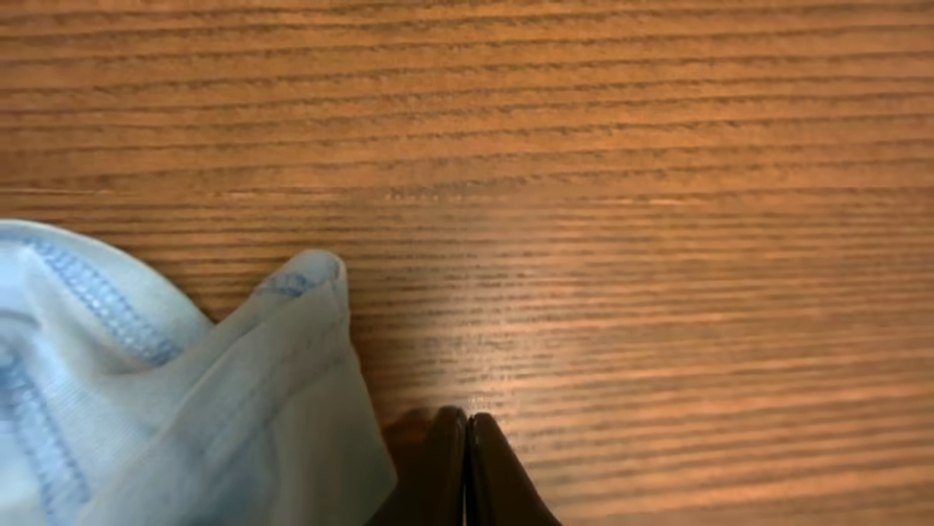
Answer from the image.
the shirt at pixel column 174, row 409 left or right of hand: left
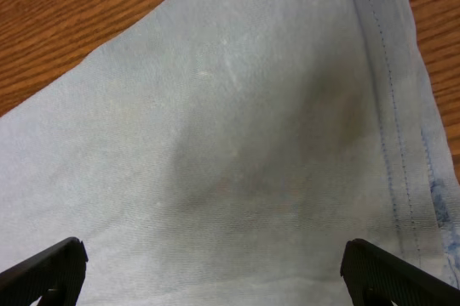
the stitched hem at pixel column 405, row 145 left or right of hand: right
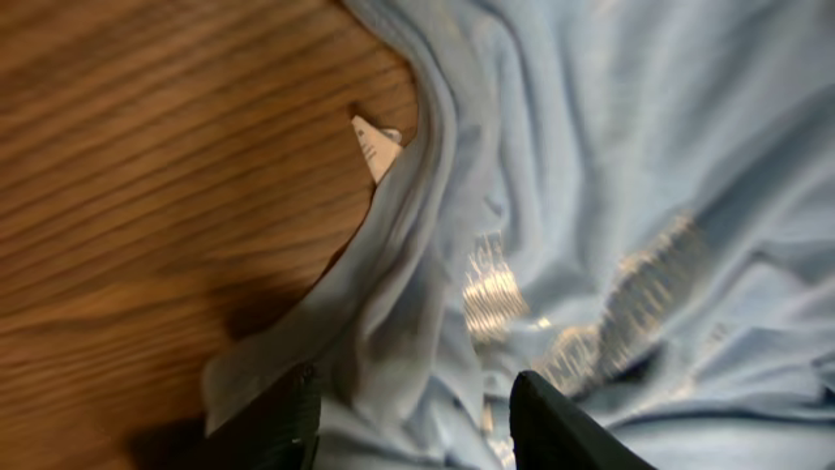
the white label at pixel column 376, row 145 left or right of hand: left
